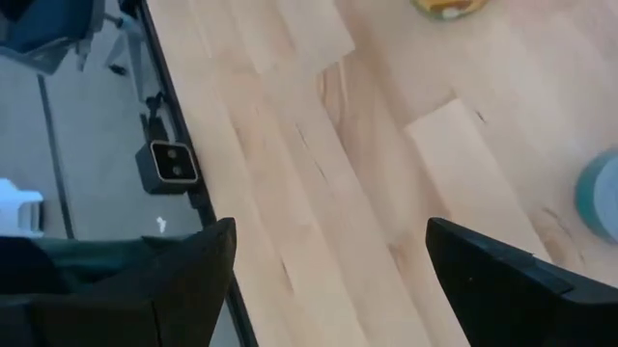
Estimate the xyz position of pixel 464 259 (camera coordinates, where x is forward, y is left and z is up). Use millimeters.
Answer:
(86, -44, -23)

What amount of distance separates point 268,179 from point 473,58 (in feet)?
0.62

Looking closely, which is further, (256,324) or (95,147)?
(95,147)

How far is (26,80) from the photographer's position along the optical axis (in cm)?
226.7

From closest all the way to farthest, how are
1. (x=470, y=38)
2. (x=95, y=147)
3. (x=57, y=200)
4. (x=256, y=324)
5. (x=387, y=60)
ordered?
(x=470, y=38), (x=387, y=60), (x=256, y=324), (x=95, y=147), (x=57, y=200)

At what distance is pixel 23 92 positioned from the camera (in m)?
2.27

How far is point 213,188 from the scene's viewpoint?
0.32 m

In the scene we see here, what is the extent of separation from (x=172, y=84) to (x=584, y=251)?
38.9 centimetres

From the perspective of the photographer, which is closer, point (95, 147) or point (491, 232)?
point (491, 232)

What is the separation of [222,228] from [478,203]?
18.5 cm

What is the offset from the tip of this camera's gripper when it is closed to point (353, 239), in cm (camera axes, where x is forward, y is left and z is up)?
(14.1, -2.8, -3.2)

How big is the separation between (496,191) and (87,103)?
7.508 ft

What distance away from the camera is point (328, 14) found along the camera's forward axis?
0.27 meters

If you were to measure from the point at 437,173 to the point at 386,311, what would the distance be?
0.363 feet

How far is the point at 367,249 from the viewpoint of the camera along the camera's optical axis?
9.66 inches

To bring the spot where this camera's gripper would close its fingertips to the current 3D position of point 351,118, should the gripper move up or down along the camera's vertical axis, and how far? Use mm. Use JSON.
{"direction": "up", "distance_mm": 66}

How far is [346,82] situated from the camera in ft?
0.85

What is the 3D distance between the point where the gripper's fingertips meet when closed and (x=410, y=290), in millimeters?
152

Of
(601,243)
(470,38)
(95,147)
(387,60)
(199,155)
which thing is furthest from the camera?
(95,147)

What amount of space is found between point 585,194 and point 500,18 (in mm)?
126

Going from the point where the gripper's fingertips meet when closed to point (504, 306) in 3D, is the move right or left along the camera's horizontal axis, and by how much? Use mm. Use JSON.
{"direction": "right", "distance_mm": 35}

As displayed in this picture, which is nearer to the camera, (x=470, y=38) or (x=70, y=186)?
(x=470, y=38)

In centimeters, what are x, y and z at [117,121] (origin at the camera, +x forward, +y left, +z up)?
(175.5, 106.7, 30.7)

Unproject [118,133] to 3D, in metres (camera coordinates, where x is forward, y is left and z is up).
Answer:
(1.747, 1.056, 0.240)

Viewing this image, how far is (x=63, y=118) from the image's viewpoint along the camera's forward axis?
6.630ft

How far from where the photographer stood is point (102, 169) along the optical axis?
5.905 feet

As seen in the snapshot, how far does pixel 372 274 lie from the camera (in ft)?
0.80
